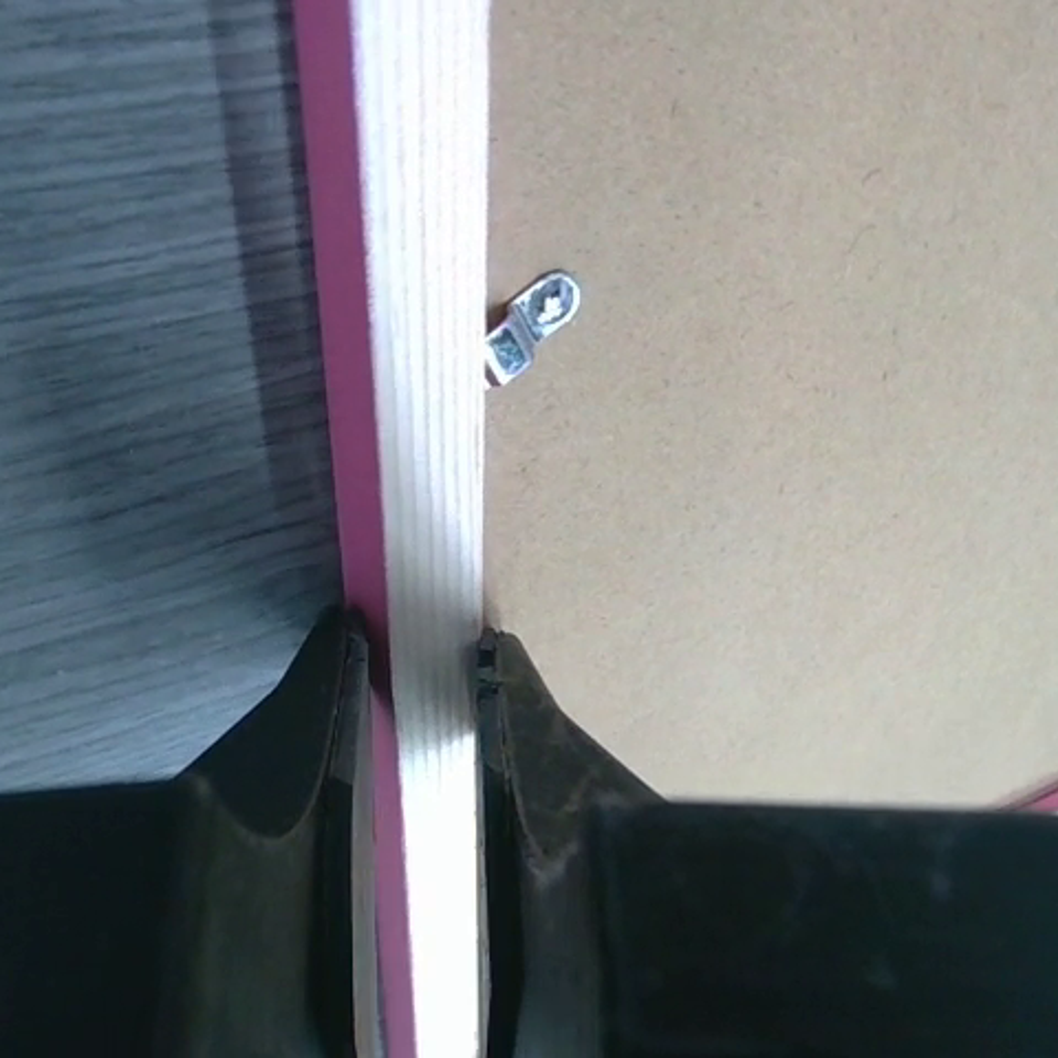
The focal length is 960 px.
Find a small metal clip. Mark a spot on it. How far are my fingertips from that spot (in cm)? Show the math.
Where the fingertips would meet: at (433, 648), depth ~ 14.9 cm
Small metal clip: at (541, 309), depth ~ 13.1 cm
Forward = object depth - fingertip depth = 13.1 - 14.9 = -1.8 cm
Right of the fingertips ~ 1.5 cm
Down from the fingertips ~ -4.9 cm
Total distance = sqrt(forward**2 + right**2 + down**2) = sqrt((-1.8)**2 + 1.5**2 + (-4.9)**2) = 5.4 cm
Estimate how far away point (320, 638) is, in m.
0.134
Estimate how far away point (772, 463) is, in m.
0.170
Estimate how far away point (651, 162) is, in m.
0.126
